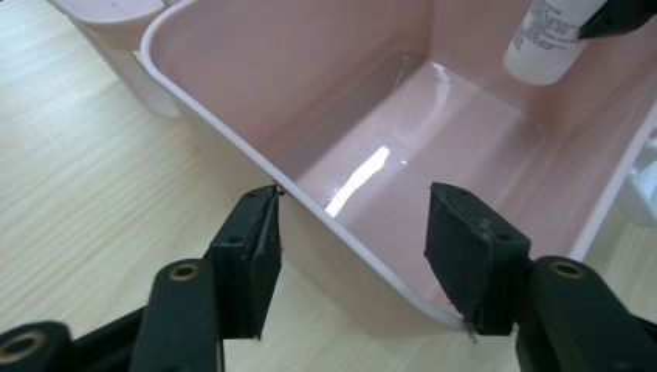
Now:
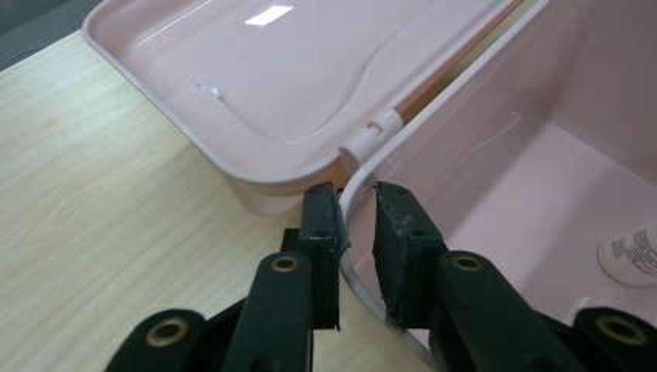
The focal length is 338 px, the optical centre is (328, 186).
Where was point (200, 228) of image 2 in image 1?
[122, 145]
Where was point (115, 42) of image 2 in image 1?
out of view
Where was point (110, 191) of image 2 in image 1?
[43, 119]
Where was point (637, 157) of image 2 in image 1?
[496, 79]
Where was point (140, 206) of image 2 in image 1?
[69, 130]
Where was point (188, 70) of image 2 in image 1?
out of view
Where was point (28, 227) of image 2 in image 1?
out of view
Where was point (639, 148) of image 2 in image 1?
[495, 70]
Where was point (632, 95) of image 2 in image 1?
[480, 22]
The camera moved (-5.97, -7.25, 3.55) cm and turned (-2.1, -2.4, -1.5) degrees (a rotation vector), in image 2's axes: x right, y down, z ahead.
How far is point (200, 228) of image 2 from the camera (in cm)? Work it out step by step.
Same point in image 1: (122, 145)
Lens distortion: small
With the camera's turn undone = (122, 145) rotated by (2.1, 2.4, 1.5) degrees = (141, 128)
Disparity in y = 128 - 228 = -100 px
Pixels from centre = 128 - 186 = -58 px
Depth = (focal length * move down - pixels from centre * move ahead) / disparity = (338 * (-7.25) - (-58) * 3.55) / (-100) = (-2450.5 - (-205.9)) / (-100) = -2244.6 / (-100) = 22.4 cm
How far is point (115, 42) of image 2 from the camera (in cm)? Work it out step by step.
Same point in image 1: out of view, so can't triangulate
Depth by eye ≈ 17.5 cm
